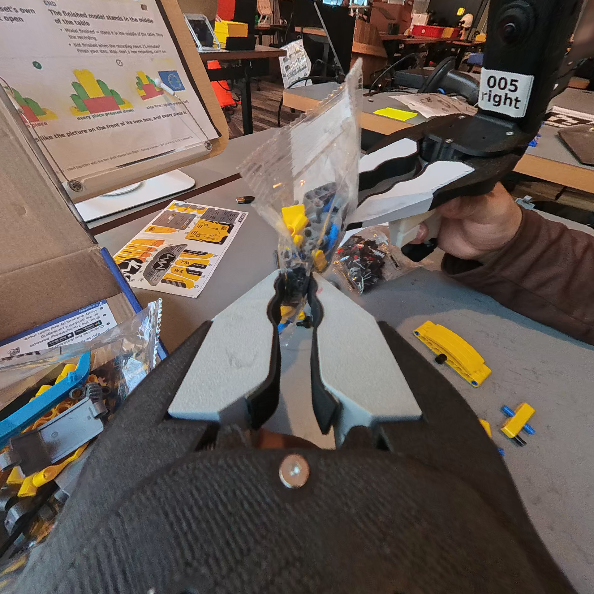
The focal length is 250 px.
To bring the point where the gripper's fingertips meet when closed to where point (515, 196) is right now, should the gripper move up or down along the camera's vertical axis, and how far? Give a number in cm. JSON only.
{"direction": "up", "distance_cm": 20.1}

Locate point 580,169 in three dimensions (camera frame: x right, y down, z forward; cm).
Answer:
(47.8, -21.5, 42.0)

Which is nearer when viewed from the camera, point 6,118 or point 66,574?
point 66,574

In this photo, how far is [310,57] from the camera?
2749mm

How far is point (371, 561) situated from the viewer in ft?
0.129

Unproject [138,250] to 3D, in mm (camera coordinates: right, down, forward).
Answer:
(-205, -60, 322)

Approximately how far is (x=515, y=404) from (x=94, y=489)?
29.7cm

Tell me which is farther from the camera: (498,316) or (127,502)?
(498,316)

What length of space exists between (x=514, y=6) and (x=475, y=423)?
0.236 meters

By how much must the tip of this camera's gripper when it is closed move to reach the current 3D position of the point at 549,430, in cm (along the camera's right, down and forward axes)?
(21.2, 12.7, 5.6)

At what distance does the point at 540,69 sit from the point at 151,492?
0.928 ft

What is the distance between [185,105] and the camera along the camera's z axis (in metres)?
0.351

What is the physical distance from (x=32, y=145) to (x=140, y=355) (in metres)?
0.196

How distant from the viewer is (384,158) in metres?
0.202

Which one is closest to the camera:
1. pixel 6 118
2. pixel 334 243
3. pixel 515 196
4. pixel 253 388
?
pixel 253 388

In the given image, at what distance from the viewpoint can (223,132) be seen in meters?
0.424

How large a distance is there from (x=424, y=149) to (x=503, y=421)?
0.789 feet

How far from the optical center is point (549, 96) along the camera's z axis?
0.592 ft

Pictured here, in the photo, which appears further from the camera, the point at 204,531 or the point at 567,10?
the point at 567,10

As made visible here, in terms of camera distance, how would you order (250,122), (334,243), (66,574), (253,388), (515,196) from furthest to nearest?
1. (250,122)
2. (515,196)
3. (334,243)
4. (253,388)
5. (66,574)

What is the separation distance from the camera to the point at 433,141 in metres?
0.202

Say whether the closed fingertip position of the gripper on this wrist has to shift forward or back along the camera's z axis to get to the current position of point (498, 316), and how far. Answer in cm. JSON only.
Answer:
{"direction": "forward", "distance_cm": 14.1}

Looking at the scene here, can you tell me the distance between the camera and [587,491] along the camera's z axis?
0.182 metres

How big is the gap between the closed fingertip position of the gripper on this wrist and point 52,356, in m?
0.224

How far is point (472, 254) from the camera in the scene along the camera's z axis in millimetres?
263

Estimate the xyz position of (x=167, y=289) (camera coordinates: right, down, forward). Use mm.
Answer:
(-147, -9, 283)

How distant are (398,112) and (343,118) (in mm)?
626
